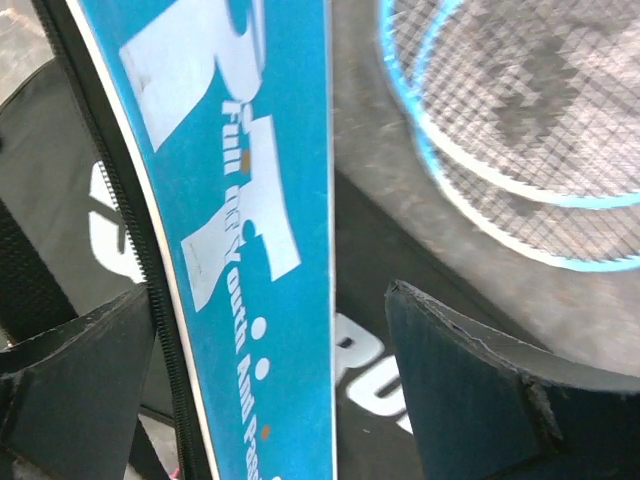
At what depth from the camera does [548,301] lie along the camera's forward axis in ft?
1.146

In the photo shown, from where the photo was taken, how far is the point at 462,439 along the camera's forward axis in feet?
0.304

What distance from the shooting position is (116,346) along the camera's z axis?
10.4 centimetres

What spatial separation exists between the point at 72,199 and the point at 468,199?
0.915 ft

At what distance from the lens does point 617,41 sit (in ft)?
1.034

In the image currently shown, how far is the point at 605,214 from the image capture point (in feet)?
1.111

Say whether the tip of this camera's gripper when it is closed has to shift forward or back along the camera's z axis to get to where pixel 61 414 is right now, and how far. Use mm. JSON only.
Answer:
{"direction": "back", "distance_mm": 71}

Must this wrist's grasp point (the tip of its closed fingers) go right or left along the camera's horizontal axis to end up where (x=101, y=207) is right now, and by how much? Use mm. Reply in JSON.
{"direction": "left", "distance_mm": 129}

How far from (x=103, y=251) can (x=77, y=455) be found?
22.0 centimetres

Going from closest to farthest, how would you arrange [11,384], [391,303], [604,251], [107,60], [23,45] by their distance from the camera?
1. [11,384]
2. [107,60]
3. [391,303]
4. [23,45]
5. [604,251]

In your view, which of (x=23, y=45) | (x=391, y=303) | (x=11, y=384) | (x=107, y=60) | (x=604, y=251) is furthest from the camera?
(x=604, y=251)

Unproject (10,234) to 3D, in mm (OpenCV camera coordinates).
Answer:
(-72, -1, 93)

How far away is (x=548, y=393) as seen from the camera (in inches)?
2.55

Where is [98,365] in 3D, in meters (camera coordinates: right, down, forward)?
(-0.051, 0.029, 0.094)

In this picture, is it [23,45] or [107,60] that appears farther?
[23,45]

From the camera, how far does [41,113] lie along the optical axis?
0.871 ft

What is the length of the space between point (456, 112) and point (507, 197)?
2.89 inches

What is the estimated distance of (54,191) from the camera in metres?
0.269

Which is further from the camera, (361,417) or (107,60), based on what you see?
(361,417)

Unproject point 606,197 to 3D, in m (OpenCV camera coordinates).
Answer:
(0.207, -0.031, 0.334)

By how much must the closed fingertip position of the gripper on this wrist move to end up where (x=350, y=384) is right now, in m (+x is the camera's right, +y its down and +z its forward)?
(0.038, 0.086, 0.162)

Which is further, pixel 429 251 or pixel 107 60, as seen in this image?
pixel 429 251

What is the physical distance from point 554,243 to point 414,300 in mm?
261

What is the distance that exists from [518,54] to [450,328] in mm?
278

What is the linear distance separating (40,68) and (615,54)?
0.392 metres

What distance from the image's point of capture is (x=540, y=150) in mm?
326

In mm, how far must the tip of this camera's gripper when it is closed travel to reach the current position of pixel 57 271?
204
